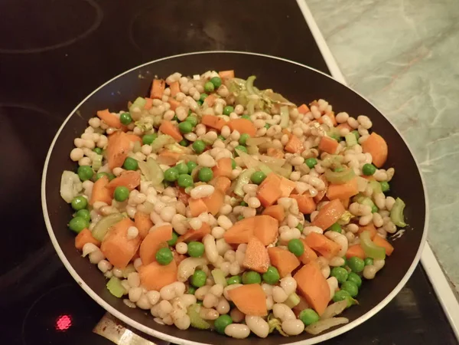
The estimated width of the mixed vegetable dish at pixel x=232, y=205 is nine inches.
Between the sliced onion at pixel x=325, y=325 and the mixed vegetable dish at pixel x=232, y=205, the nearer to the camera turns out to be the sliced onion.
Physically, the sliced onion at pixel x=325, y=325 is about one inch in length.
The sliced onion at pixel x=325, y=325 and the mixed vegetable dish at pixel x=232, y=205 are four inches apart.
